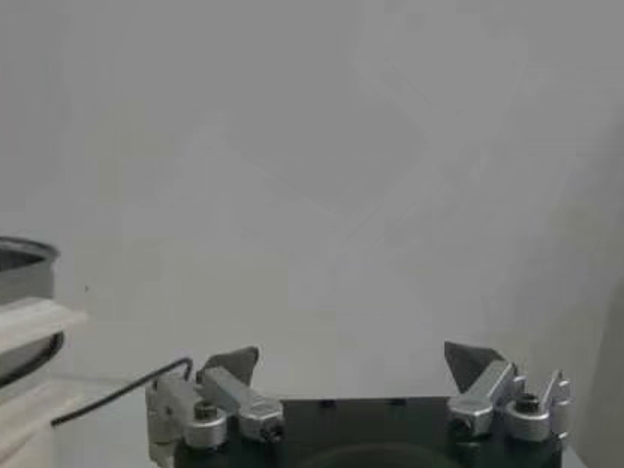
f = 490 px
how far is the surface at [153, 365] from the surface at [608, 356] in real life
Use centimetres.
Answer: They're about 58.7 centimeters apart.
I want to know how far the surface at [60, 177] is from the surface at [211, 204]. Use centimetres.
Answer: My estimate is 21.3 centimeters.
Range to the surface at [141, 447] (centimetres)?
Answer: Looks like 51.9 centimeters.
